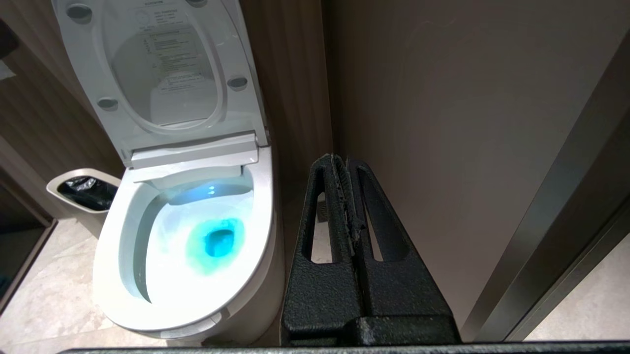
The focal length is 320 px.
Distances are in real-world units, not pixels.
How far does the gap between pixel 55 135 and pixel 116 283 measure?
0.750m

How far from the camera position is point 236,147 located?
80.7 centimetres

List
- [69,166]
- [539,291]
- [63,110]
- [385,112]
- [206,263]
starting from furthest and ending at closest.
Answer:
[69,166]
[63,110]
[206,263]
[385,112]
[539,291]

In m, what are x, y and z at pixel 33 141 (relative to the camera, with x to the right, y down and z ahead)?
(-0.938, -0.127, 1.043)

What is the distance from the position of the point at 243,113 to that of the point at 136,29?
0.970 ft

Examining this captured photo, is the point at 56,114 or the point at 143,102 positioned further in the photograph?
the point at 56,114

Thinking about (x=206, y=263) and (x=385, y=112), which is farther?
(x=206, y=263)

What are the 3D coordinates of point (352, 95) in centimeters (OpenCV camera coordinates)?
(9.4, -20.6, 77.8)

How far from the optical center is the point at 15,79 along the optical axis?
89.6 centimetres

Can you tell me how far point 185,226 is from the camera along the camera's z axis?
885 millimetres

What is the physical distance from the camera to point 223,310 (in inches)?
21.67

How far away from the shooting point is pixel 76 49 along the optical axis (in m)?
0.633

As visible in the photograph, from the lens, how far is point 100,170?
1.164 m

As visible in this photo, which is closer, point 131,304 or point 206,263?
point 131,304

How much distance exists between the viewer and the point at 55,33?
0.825 meters

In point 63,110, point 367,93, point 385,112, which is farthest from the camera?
point 63,110

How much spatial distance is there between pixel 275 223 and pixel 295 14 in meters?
0.580

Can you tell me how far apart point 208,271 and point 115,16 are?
2.041 ft

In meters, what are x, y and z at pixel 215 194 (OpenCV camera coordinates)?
(-0.278, 0.043, 0.886)

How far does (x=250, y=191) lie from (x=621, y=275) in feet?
3.537

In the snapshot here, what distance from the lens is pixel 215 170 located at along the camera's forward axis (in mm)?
802

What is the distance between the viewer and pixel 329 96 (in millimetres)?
1073

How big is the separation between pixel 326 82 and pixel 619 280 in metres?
1.031
